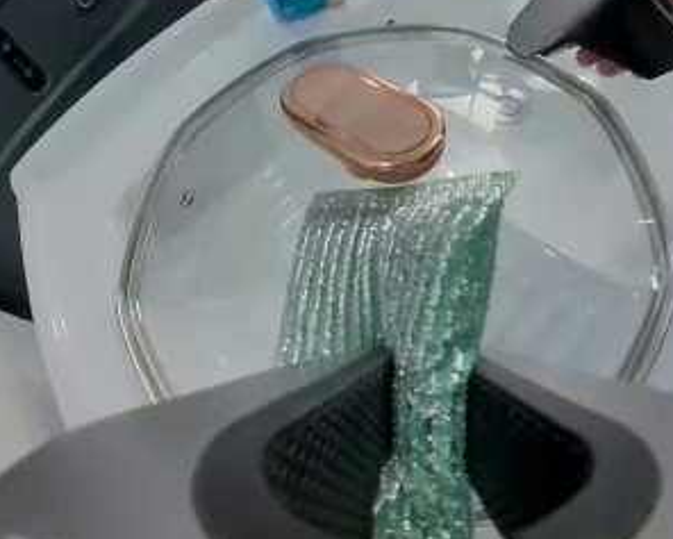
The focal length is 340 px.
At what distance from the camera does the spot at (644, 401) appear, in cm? 5.9cm
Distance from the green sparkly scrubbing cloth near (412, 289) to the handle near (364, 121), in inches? 2.4in
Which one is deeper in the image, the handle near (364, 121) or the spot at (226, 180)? The spot at (226, 180)
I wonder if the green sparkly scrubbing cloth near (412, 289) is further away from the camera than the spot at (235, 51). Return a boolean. False
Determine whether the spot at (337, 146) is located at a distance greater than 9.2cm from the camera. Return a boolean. True
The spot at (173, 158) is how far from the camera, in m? 0.232m
